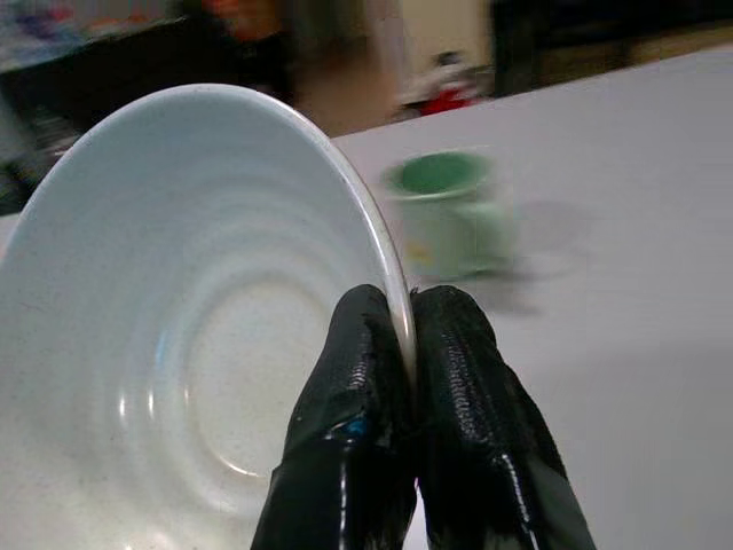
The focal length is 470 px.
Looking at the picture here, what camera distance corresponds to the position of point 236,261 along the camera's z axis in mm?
154

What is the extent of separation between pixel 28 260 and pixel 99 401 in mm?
53

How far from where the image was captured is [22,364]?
15.4 centimetres

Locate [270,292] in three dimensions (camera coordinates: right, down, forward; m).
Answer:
(-0.031, 0.007, 0.150)

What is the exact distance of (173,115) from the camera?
4.92 inches

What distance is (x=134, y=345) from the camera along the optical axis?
0.543 ft

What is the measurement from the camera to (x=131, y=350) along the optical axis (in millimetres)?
165

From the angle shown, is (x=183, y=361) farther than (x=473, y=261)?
No

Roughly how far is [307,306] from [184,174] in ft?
0.183

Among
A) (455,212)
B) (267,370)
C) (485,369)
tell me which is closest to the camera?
(485,369)

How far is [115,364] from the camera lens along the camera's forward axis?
165 mm

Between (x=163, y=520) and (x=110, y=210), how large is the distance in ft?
0.333

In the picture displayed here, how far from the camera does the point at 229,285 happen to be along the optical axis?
0.157 metres

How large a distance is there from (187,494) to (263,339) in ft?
0.185

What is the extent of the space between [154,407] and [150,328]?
28 millimetres

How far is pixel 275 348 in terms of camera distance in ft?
0.485

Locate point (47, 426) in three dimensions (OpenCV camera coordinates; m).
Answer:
(-0.107, 0.052, 0.156)

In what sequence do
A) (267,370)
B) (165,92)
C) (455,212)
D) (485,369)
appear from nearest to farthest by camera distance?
(485,369) → (165,92) → (267,370) → (455,212)

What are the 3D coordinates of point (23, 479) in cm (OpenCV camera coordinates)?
(-11.0, 6.7, 14.9)

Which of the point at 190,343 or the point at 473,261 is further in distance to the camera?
the point at 473,261

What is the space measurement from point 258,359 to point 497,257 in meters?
0.267

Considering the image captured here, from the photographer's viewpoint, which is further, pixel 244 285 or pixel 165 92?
pixel 244 285

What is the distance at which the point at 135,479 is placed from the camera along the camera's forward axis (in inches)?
6.12
